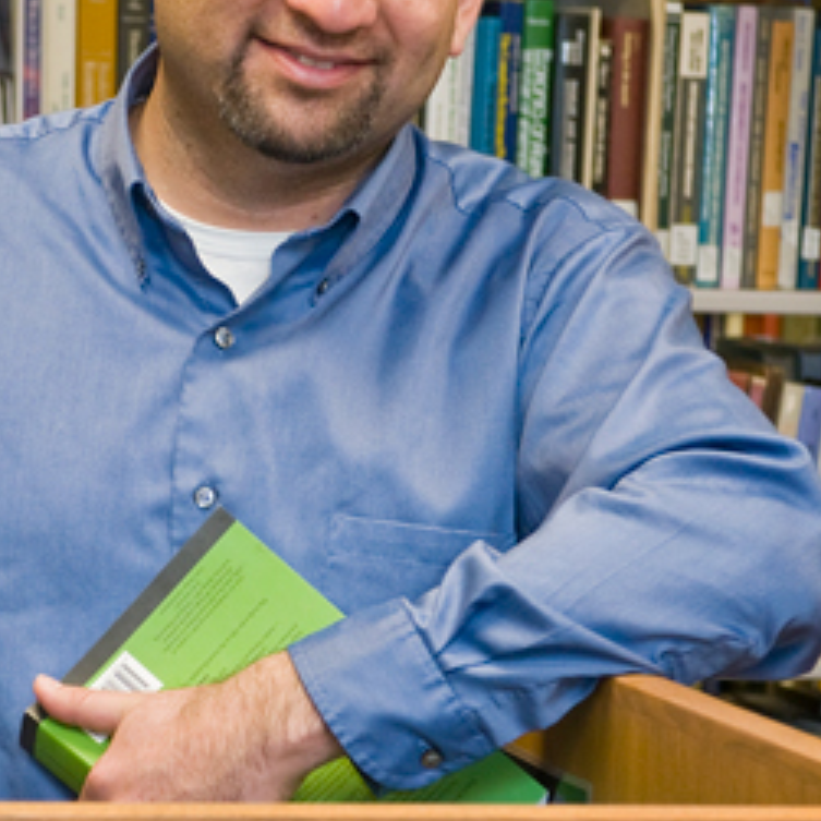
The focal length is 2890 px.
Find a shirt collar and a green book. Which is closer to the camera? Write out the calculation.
Shirt collar: pixel (142, 194), depth ≈ 152.0 cm
Green book: pixel (220, 642), depth ≈ 127.2 cm
Comparison: 127.2 < 152.0
Closer to the camera: green book
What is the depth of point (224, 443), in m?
1.475
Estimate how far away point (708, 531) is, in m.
1.303
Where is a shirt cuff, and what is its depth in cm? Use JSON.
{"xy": [387, 698], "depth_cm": 123.0}
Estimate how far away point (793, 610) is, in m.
1.322
